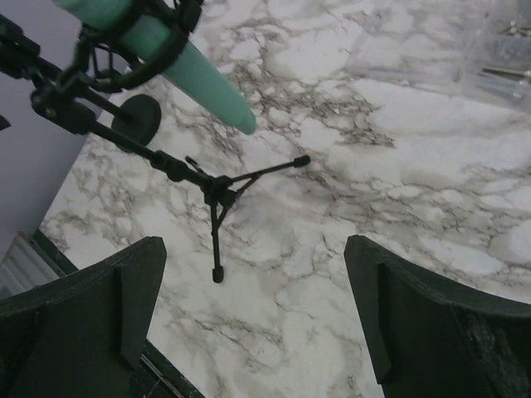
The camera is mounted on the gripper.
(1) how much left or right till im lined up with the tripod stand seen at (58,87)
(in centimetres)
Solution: left: 13 cm
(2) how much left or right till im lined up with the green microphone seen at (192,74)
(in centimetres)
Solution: left: 5 cm
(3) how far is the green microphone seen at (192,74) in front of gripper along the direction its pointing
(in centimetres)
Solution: about 15 cm
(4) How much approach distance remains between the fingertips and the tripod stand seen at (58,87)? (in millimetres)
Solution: about 119 mm
